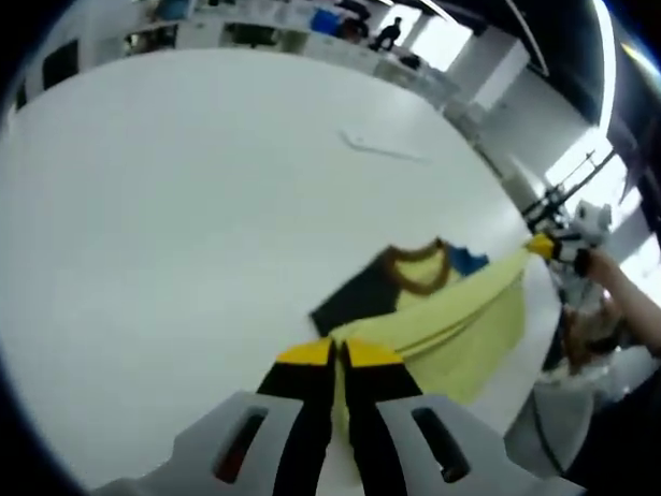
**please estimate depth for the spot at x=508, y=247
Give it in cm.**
45.8 cm.

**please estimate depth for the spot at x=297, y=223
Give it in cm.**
25.3 cm.

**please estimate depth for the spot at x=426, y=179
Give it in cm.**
42.7 cm.

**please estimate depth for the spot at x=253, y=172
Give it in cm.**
26.6 cm.

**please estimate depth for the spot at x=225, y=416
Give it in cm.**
4.9 cm.

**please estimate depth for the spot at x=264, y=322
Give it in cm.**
18.7 cm.

